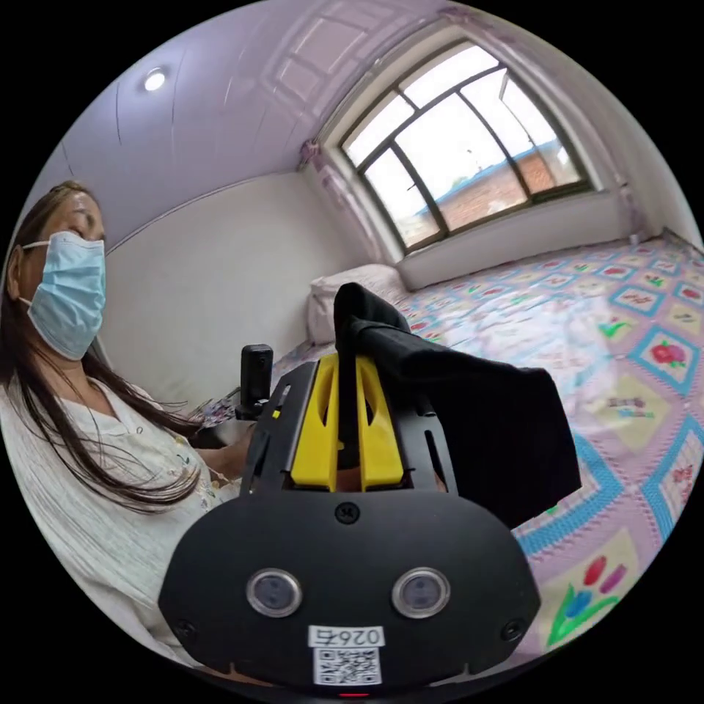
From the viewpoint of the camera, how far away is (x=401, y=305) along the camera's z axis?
1.749m
